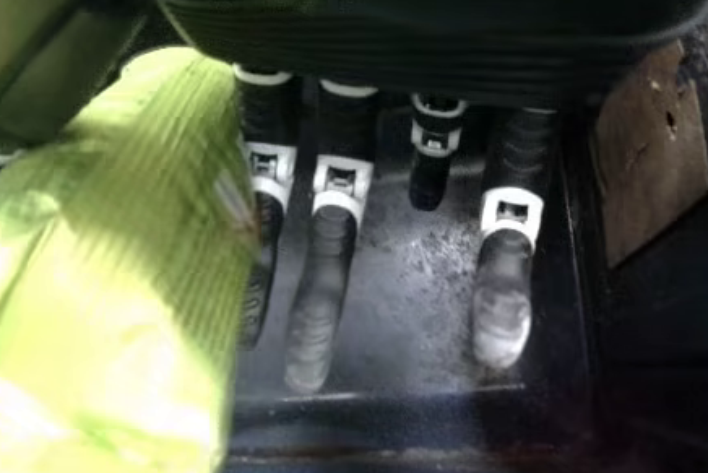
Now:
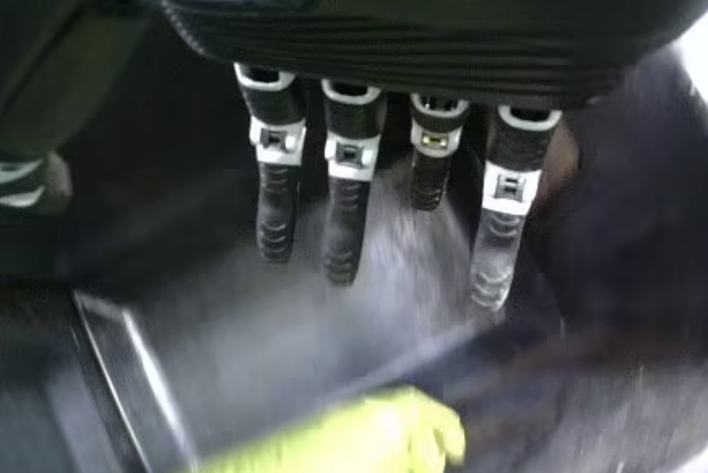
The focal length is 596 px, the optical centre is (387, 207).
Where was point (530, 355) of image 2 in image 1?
[531, 450]
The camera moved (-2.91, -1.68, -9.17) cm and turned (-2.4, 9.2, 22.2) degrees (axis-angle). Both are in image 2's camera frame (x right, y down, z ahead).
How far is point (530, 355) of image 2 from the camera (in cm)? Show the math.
Match in image 1: (531, 450)
Lens distortion: too large to triangulate
Depth ~ 36.3 cm
